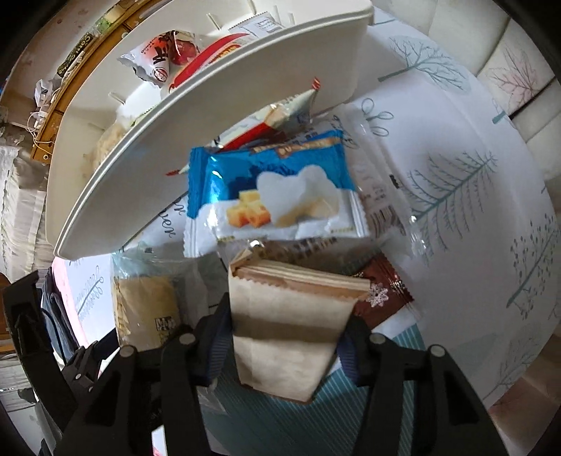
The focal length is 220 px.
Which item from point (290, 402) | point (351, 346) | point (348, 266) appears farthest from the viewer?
point (290, 402)

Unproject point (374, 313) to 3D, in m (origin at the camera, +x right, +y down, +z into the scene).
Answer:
(0.057, 0.044, 0.117)

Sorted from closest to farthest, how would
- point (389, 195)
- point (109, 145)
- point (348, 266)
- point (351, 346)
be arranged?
point (351, 346) < point (389, 195) < point (348, 266) < point (109, 145)

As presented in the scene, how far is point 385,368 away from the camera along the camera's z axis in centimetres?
5.8

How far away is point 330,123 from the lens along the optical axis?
104 mm

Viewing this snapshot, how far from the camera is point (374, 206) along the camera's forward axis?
0.303 ft

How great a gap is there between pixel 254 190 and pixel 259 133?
0.104 feet

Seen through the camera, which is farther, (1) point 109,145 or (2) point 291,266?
(1) point 109,145

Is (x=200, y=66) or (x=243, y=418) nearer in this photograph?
(x=200, y=66)

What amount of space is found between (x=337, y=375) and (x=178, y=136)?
0.187m

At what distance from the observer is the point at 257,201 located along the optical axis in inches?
3.14

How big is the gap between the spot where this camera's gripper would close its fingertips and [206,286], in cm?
6.7

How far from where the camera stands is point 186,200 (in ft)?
0.551

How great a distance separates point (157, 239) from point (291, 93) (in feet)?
0.534

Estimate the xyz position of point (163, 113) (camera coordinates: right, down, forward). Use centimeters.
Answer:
(-5.4, -5.9, 7.5)

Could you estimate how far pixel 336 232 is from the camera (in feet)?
0.278

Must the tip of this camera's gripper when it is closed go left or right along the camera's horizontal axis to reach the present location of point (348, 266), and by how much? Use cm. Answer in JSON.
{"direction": "right", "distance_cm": 3.7}

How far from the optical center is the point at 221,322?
9.0 cm

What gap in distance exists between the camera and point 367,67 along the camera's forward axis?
134mm

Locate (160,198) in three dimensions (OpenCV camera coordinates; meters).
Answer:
(-0.096, -0.034, 0.148)

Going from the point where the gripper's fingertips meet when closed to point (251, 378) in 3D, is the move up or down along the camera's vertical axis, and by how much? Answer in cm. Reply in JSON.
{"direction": "down", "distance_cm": 5.7}

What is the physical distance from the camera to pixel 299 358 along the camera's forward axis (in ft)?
0.338

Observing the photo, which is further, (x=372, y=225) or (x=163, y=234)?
(x=163, y=234)

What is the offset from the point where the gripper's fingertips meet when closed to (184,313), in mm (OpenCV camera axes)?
(-80, 21, 26)

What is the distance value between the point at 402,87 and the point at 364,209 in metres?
0.139

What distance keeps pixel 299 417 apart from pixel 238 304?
132mm

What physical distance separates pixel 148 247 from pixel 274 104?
0.170 metres
